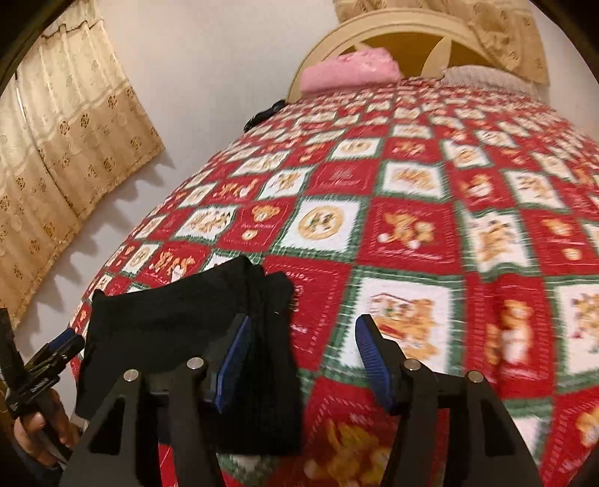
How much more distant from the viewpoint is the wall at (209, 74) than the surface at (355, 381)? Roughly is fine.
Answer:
About 110 cm.
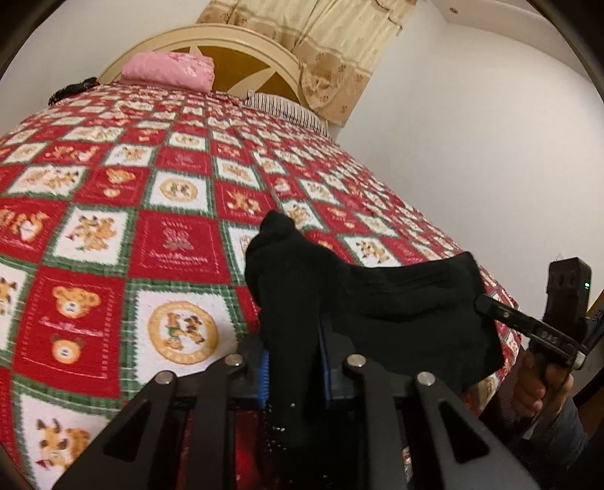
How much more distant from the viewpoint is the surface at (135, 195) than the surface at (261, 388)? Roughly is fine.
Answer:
About 13 cm.
